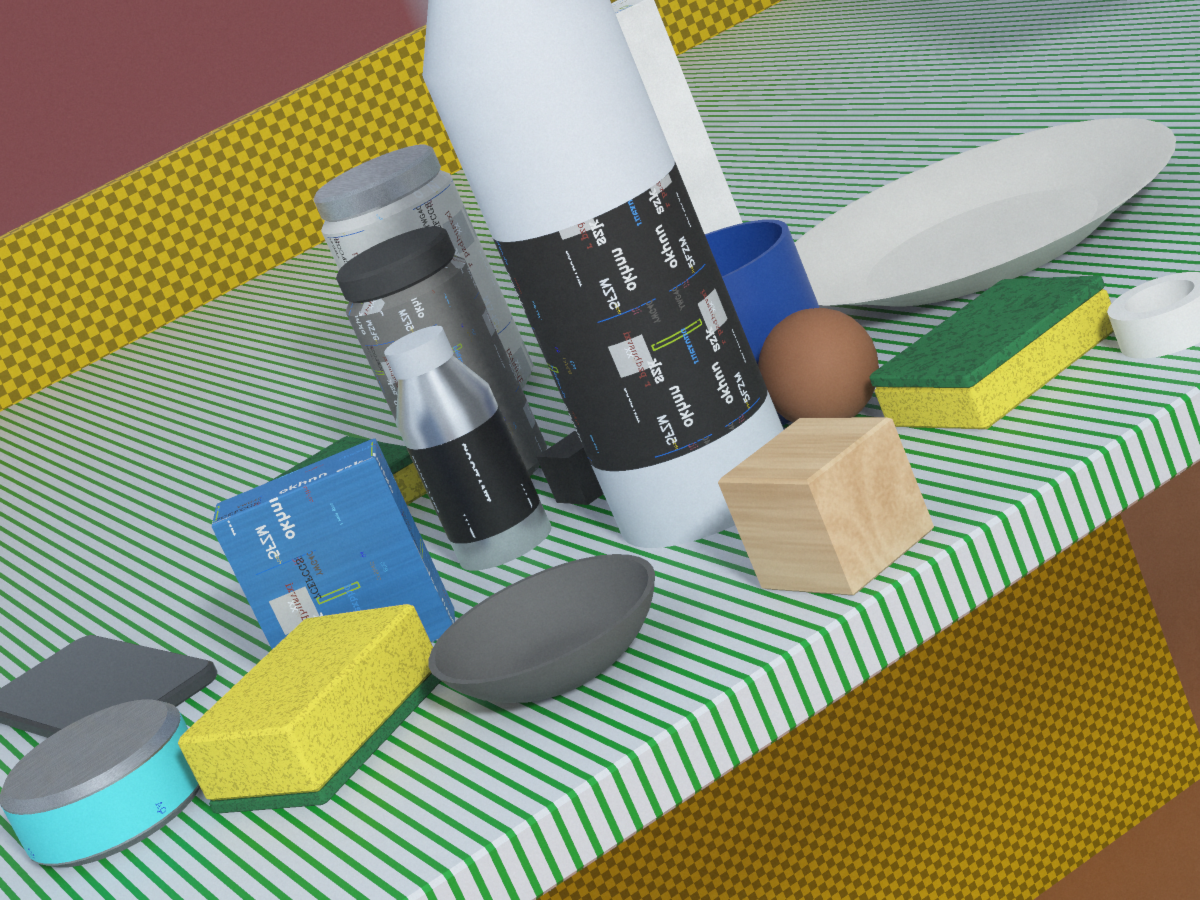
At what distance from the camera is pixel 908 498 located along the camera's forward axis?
1.003 m

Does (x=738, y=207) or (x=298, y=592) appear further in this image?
(x=738, y=207)

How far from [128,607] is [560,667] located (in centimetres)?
43.7

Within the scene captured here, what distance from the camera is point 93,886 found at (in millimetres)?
1019

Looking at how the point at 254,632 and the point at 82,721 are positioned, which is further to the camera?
the point at 254,632

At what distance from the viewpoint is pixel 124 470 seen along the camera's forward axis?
1612 mm

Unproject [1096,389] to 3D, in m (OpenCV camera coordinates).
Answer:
(0.218, -0.027, 1.082)

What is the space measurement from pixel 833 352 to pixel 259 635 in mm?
319

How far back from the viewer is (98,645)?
4.188 ft

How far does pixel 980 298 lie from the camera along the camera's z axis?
116.7 centimetres

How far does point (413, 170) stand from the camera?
4.498ft

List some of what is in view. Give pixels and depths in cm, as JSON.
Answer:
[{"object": "ball", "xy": [818, 365], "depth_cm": 113.5}, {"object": "can", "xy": [100, 784], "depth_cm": 102.9}]

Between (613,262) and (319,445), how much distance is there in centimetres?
46.4

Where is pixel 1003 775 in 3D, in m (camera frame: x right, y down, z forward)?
(0.395, 0.319, 2.416)

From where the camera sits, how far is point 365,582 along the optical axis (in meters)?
1.107

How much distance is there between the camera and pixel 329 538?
1.099 metres

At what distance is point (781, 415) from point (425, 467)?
175mm

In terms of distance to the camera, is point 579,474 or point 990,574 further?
point 579,474
